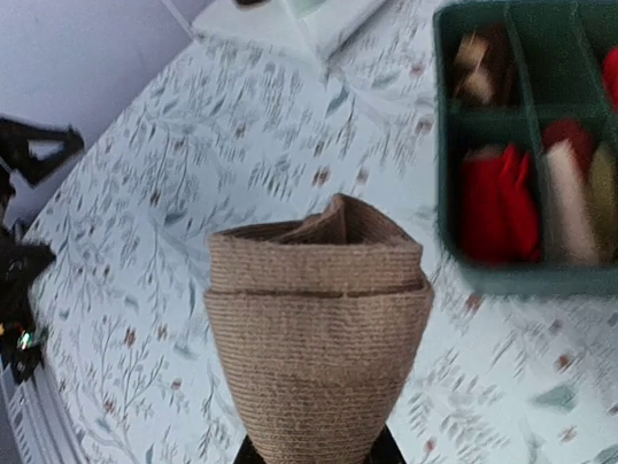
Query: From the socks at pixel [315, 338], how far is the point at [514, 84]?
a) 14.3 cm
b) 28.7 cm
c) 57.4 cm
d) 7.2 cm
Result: b)
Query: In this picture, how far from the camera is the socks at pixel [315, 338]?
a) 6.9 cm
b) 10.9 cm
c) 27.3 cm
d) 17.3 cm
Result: a)
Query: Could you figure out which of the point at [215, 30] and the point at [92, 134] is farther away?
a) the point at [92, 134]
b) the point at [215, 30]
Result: a)
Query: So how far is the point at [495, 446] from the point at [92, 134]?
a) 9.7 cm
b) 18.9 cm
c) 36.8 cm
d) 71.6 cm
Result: d)
